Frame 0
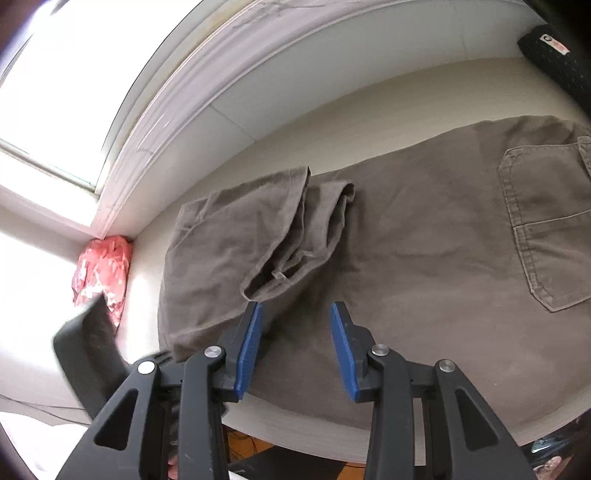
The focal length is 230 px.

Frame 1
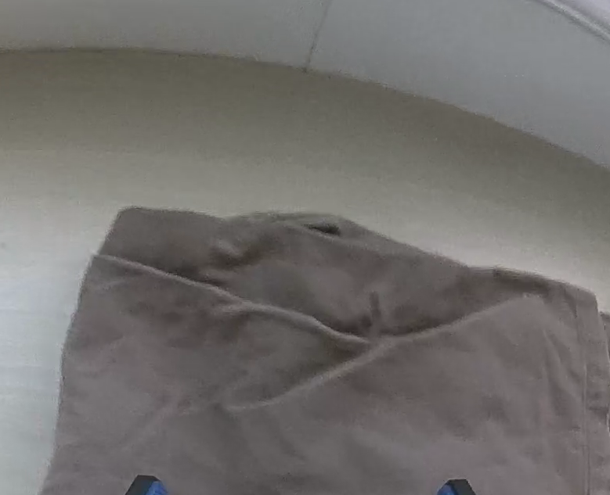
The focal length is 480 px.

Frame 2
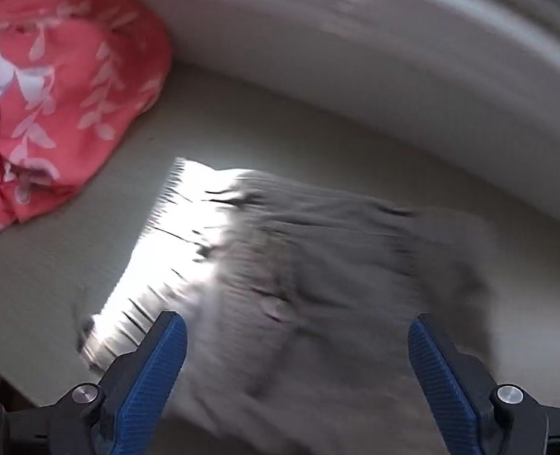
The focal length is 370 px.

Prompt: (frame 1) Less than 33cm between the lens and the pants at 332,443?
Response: Yes

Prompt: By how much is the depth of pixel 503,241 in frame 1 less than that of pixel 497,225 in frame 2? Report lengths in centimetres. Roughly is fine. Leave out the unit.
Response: 10

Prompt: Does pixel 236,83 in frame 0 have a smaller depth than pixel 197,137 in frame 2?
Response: Yes

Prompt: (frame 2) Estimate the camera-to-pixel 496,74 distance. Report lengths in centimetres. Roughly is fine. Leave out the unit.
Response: 32

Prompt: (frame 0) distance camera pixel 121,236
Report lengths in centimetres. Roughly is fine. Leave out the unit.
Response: 66

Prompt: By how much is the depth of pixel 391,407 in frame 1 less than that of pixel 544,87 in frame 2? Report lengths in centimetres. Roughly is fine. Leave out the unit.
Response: 11

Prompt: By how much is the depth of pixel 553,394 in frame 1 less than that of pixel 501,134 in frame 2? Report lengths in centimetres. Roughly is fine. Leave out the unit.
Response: 17

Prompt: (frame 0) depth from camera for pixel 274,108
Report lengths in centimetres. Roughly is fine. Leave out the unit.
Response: 32

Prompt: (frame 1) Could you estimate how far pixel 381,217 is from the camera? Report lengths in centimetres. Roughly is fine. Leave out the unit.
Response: 29

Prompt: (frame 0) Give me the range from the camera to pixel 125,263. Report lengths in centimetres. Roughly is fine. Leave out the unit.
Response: 63

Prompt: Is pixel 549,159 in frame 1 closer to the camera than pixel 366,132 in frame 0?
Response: No

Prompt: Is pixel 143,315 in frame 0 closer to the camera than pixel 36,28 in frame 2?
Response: No

